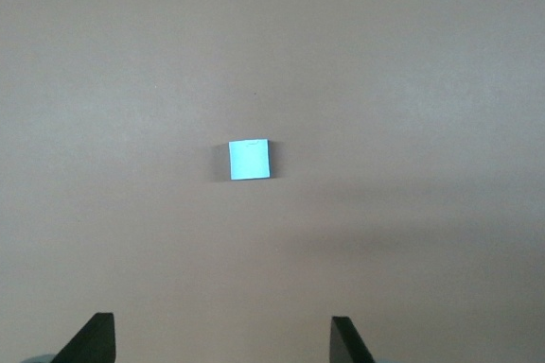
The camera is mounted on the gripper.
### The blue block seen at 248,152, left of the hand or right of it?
Right

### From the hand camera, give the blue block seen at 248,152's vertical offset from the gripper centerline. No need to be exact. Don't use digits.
Up by four inches

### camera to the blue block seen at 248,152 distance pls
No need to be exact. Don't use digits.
Twenty-three inches

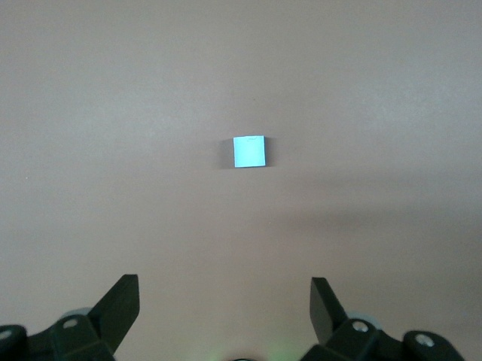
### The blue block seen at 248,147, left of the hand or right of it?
Right

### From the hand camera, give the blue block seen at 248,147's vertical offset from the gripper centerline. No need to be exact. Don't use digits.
Up by four inches

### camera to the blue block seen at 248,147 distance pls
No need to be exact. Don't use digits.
Twenty-three inches

